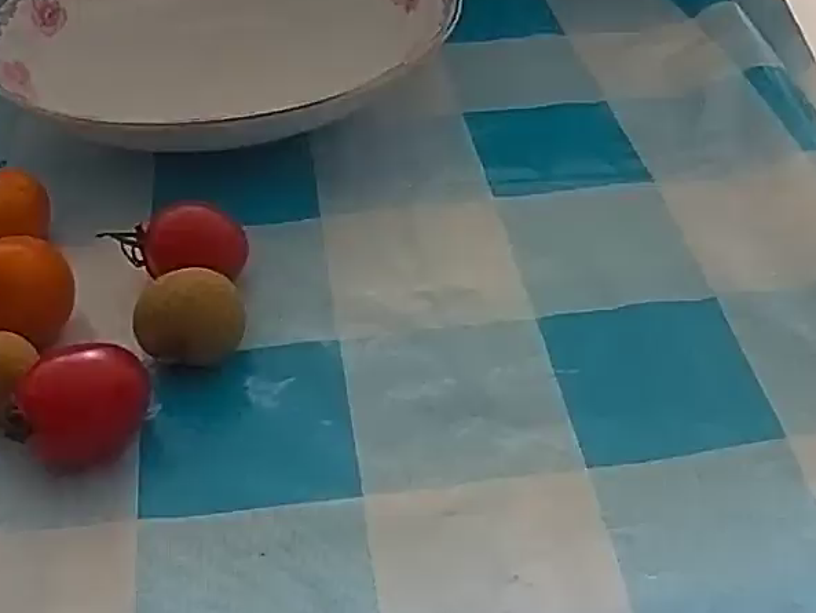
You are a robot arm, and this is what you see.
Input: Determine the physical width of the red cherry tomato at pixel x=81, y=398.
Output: 0.031 m.
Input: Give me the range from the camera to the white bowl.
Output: 0.373 m.
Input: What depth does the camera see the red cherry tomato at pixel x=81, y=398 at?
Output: 0.232 m.
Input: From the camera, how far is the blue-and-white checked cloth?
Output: 0.253 m.
